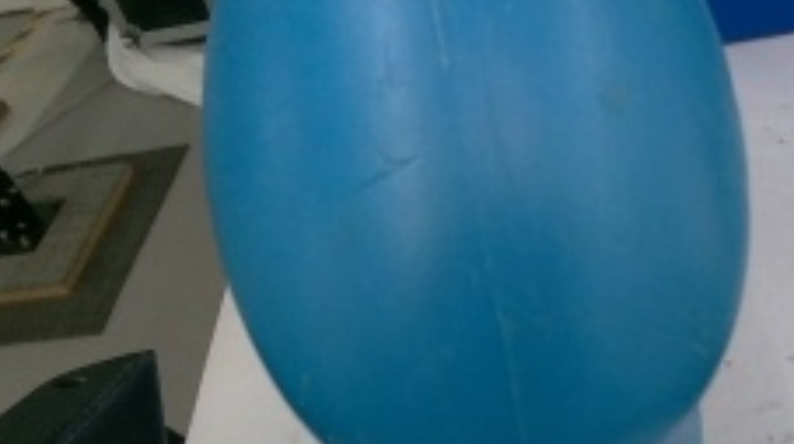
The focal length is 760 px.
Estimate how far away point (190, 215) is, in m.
1.561
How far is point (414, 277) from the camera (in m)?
0.060
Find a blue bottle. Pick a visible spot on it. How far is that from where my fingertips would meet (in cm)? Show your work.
Where the fingertips would meet: pixel (506, 383), depth ≈ 11.2 cm
Blue bottle: pixel (477, 173), depth ≈ 5.9 cm
Ahead = object depth - fingertip depth = 5.9 - 11.2 = -5.3 cm
Right of the fingertips ≈ -0.6 cm
Down from the fingertips ≈ -1.9 cm
Distance = √(ahead² + right² + down²) = √((-5.3)² + (-0.6)² + (-1.9)²) = 5.7 cm
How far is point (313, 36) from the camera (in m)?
0.062
